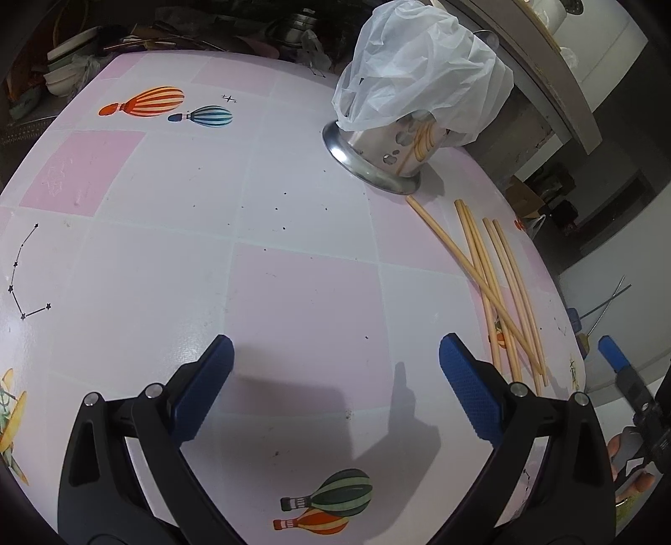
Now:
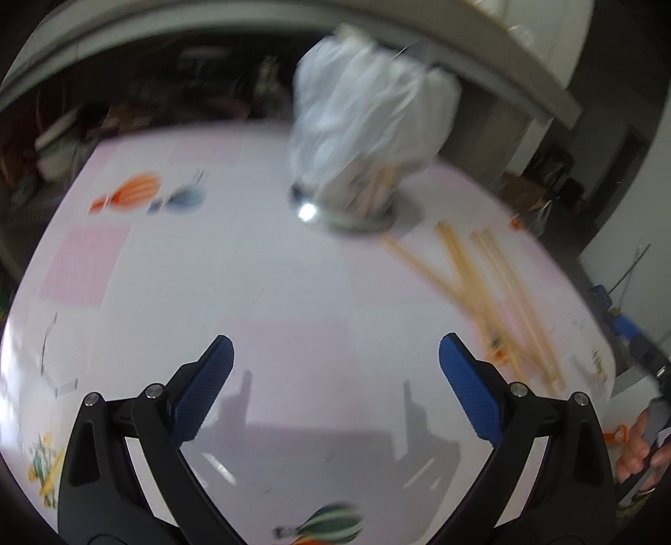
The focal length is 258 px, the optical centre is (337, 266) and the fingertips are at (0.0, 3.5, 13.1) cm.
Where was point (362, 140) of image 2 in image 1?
[424, 98]
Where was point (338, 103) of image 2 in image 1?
[408, 58]
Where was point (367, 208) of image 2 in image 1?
[399, 167]
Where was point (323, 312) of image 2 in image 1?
[349, 258]
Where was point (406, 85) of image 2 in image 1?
[483, 61]
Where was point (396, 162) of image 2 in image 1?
[446, 129]
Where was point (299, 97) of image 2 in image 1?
[363, 42]
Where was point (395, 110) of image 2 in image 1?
[465, 80]
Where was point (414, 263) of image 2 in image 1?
[434, 231]
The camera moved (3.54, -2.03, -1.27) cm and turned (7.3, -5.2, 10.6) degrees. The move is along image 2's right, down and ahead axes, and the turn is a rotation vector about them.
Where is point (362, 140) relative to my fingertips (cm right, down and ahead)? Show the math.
Match in image 1: (424, 98)
Lens distortion: too large to triangulate
Estimated depth ≈ 16.5 cm
Right of the camera ≈ 1.8 cm
Down from the camera ≈ -8.9 cm
From the fingertips = (right, down, depth) - fingertips = (1.8, -8.9, 16.5) - (0.0, 3.5, 13.1) = (1.8, -12.4, 3.4) cm
Between the fingers? no
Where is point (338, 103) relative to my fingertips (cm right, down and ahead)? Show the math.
Match in image 1: (408, 58)
Lens distortion: too large to triangulate
Estimated depth ≈ 16.2 cm
Right of the camera ≈ 0.1 cm
Down from the camera ≈ -12.0 cm
From the fingertips = (right, down, depth) - fingertips = (0.1, -12.0, 16.2) - (0.0, 3.5, 13.1) = (0.1, -15.5, 3.1) cm
Between the fingers? no
